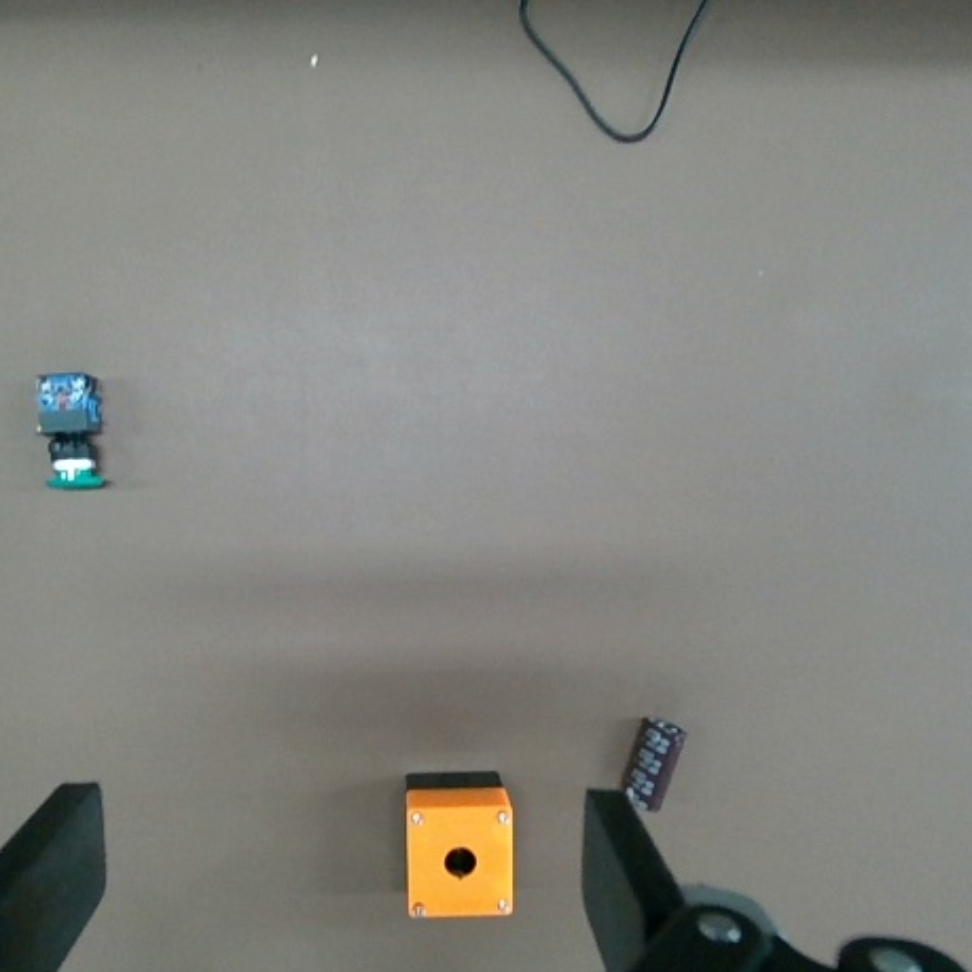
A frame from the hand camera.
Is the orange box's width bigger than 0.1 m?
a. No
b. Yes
a. No
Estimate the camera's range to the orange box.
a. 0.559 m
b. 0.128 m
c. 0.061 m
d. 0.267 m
a. 0.559 m
